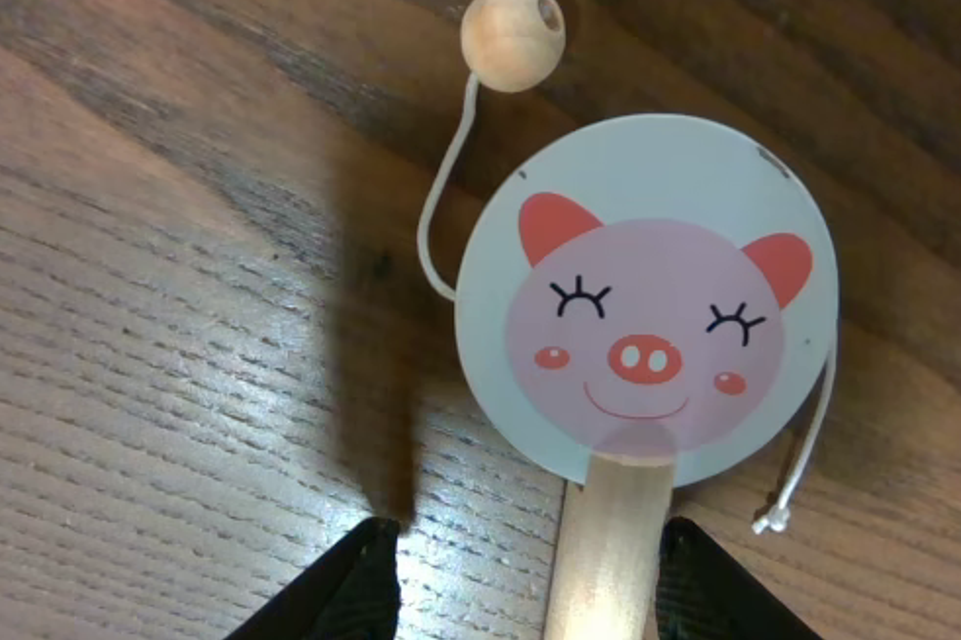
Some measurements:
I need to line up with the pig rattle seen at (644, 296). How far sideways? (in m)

Something like 0.017 meters to the right.

